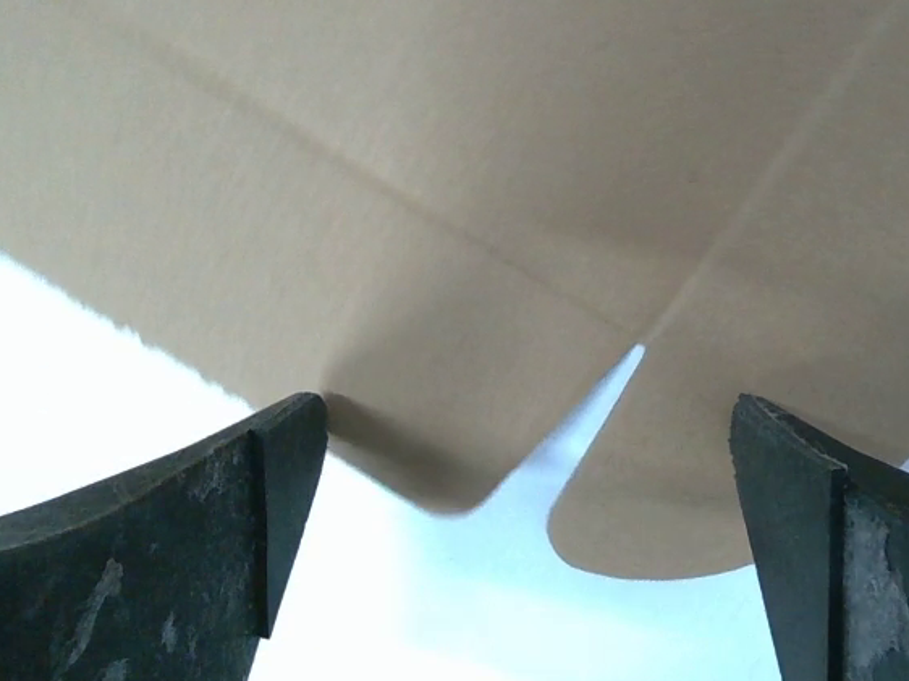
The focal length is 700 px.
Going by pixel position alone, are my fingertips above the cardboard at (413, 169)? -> No
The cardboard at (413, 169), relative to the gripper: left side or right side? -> Left
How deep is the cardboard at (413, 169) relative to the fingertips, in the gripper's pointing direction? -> ~1.3 in
